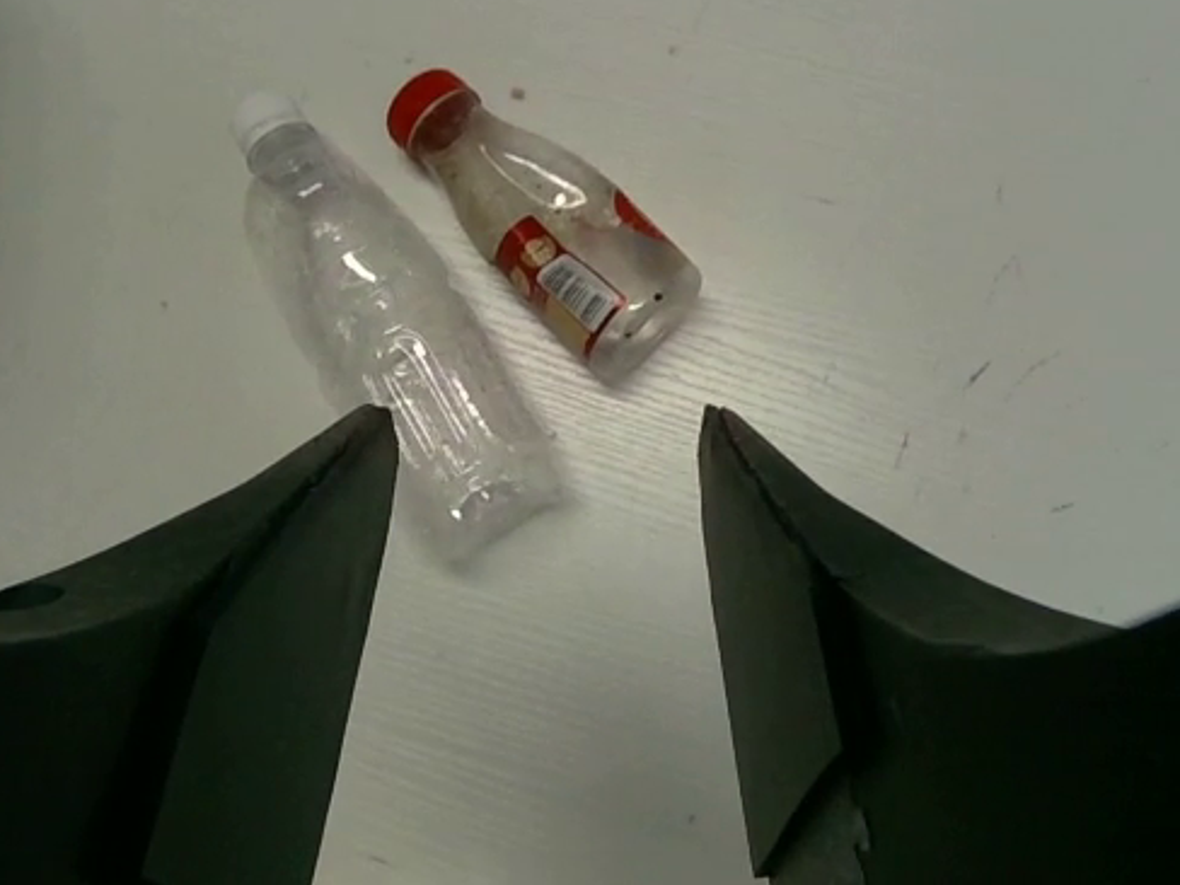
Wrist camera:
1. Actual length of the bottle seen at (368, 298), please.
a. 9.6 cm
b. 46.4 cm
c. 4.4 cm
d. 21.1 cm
d
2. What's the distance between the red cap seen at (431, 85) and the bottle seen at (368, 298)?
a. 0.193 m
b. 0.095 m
b
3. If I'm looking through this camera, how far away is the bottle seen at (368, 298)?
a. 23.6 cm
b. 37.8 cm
b
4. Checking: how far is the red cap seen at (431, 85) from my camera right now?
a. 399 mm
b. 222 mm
a
